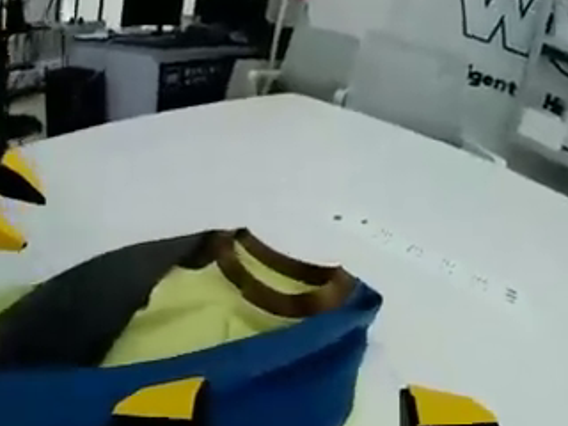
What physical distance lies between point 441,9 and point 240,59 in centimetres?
147.8

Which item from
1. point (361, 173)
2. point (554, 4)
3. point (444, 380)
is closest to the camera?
point (444, 380)

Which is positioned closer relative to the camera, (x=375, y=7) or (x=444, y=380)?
(x=444, y=380)

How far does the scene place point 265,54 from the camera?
100.72 inches

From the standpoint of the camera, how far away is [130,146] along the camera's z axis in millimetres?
578

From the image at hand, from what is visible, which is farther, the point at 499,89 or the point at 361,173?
the point at 499,89

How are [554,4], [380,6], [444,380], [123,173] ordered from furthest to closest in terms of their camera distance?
1. [380,6]
2. [554,4]
3. [123,173]
4. [444,380]

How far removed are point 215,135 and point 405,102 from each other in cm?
117.4

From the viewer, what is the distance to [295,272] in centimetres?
32.4

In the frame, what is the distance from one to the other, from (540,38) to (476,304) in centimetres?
203.7

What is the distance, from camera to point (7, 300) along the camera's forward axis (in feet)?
0.803

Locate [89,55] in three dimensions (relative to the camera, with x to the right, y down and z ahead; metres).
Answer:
(-1.406, -1.130, 2.277)

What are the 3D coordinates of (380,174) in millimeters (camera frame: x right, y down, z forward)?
(167, -66, 635)

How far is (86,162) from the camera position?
1.641 feet

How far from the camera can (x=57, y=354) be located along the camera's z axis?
0.194m

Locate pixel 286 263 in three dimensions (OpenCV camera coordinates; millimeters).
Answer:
(2, 45, 335)

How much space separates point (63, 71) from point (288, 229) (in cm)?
265.0

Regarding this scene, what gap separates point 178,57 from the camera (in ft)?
6.808

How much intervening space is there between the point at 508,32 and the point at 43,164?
2.690 m

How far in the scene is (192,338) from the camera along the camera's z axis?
0.863ft

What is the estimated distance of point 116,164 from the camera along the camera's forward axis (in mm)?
511

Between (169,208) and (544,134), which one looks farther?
(544,134)

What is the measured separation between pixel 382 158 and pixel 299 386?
1.878ft
